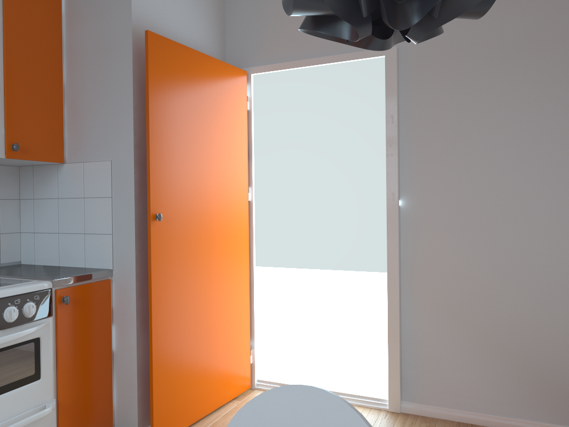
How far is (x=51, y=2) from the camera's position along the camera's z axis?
2544 millimetres

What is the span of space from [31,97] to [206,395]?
5.97 feet

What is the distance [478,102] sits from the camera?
2607 millimetres

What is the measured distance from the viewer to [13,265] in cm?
270

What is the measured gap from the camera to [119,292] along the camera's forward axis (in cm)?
248

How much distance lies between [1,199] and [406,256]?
225cm

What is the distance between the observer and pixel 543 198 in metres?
2.48

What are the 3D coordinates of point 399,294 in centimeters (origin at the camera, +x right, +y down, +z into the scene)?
(73, 49, 278)

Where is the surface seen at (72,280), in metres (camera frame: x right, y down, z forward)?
(-0.90, 0.33, 2.26)

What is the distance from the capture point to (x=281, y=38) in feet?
10.1

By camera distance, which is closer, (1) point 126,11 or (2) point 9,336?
(2) point 9,336

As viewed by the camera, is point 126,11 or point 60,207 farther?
point 60,207

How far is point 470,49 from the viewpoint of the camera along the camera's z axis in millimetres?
2617

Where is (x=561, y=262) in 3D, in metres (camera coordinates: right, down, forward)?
(1.45, 0.27, 2.45)

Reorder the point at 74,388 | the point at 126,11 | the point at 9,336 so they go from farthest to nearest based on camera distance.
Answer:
1. the point at 126,11
2. the point at 74,388
3. the point at 9,336

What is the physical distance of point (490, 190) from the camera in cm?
259

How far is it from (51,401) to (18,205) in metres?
1.15

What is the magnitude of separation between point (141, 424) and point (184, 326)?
0.52 meters

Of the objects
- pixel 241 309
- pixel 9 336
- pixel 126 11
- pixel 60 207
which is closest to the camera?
pixel 9 336

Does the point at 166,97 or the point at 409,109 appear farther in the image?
the point at 409,109

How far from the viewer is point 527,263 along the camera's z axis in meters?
2.52

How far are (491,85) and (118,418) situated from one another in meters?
2.58

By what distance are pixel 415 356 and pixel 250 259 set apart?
1.13 metres
